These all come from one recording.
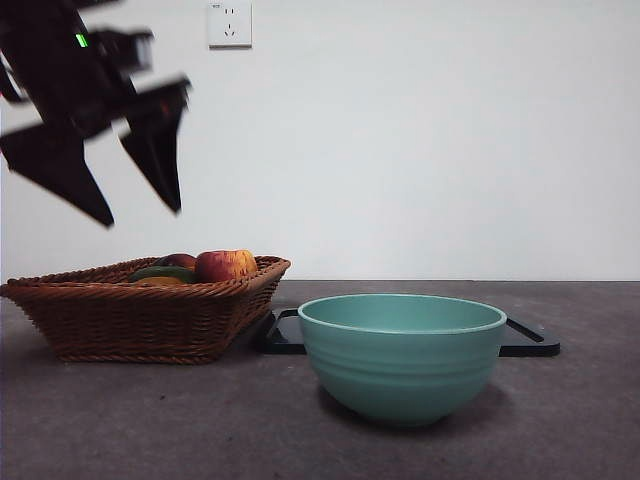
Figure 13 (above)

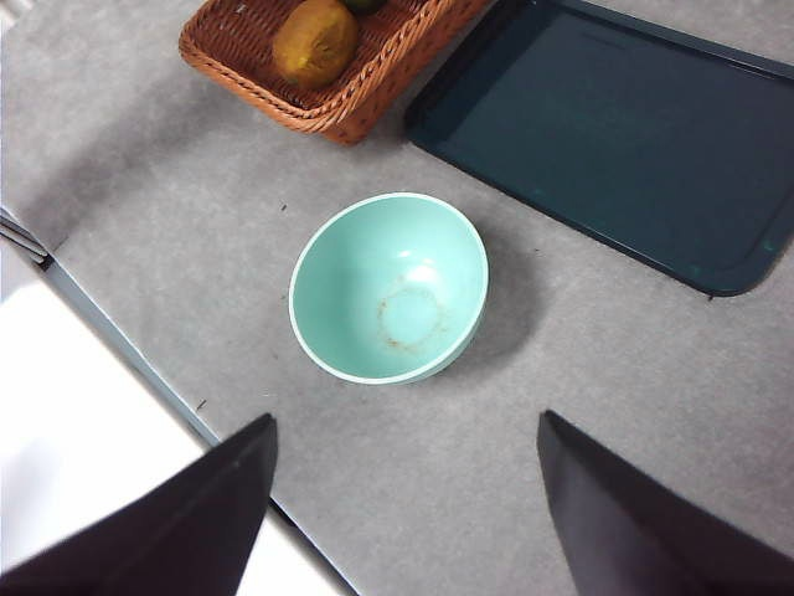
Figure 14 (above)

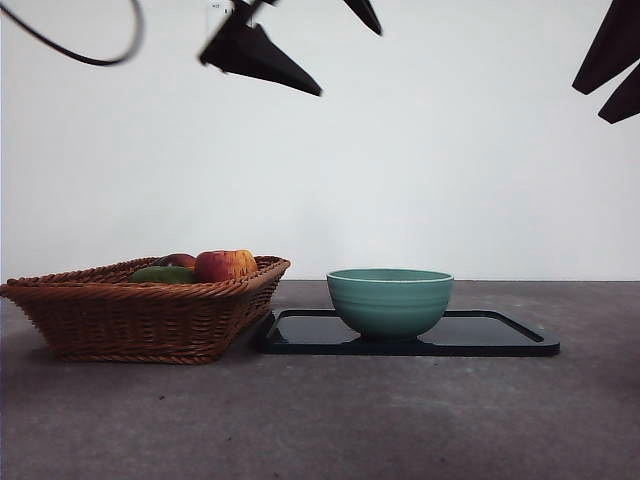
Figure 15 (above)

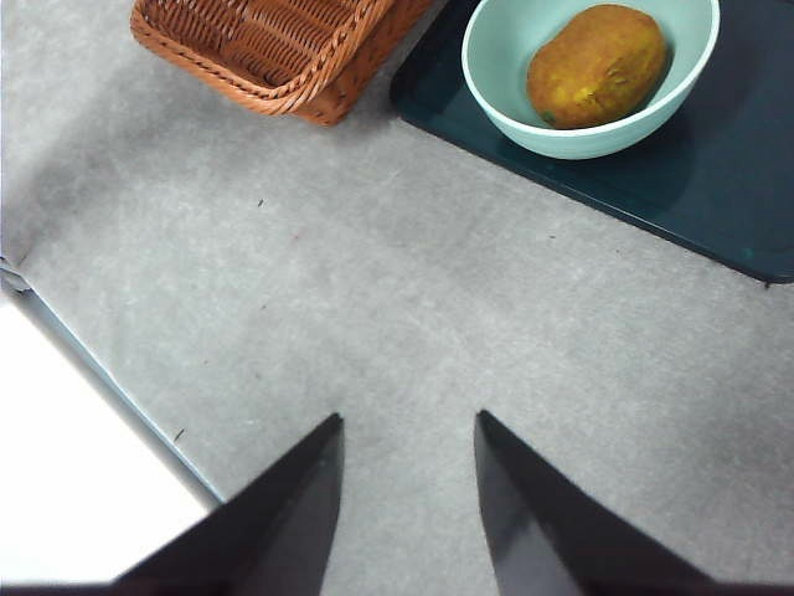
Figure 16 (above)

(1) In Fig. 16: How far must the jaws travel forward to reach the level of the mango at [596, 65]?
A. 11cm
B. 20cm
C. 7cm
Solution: B
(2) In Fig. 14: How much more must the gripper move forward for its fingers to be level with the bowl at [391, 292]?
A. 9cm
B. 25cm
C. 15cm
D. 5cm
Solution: B
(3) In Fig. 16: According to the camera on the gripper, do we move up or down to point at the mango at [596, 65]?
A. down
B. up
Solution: B
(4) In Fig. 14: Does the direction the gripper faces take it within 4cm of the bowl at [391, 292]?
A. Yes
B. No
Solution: B
